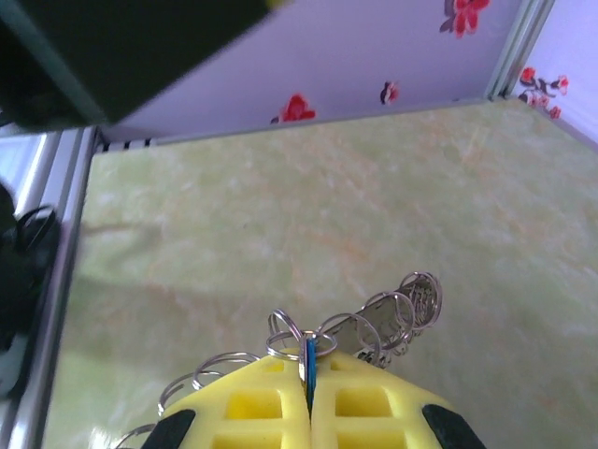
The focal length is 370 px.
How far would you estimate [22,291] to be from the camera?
12.48 inches

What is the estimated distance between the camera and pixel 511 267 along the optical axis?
0.380 meters

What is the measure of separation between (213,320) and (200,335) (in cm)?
1.7

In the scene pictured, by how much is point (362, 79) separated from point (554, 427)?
0.551 meters

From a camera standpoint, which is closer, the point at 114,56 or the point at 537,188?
the point at 114,56

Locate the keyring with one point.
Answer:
(388, 313)

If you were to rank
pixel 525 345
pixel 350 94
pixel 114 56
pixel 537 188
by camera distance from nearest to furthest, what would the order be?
pixel 114 56 < pixel 525 345 < pixel 537 188 < pixel 350 94

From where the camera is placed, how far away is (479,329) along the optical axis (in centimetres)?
33.0

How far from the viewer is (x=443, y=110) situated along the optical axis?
606 mm

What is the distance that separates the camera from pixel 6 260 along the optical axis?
11.55 inches

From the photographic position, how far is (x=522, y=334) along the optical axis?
327mm

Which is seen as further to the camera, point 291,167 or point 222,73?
point 222,73

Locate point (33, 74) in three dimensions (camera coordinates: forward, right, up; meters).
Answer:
(0.062, -0.046, 0.026)

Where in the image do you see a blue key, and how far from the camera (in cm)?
(308, 366), 7.9 cm

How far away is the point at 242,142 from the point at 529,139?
435 mm

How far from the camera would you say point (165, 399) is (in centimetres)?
28.1

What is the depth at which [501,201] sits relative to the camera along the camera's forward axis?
1.480 feet

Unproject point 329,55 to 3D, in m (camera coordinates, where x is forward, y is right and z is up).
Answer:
(0.588, 0.045, 0.275)

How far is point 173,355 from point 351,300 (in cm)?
16.6
